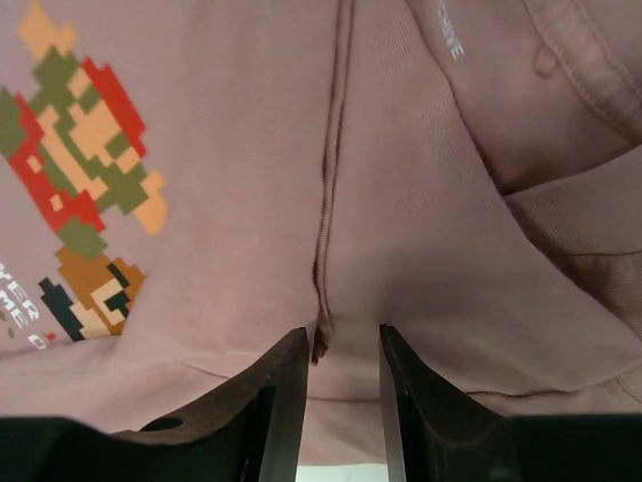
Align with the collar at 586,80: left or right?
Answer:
right
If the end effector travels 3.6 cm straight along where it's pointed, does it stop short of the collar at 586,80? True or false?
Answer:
false
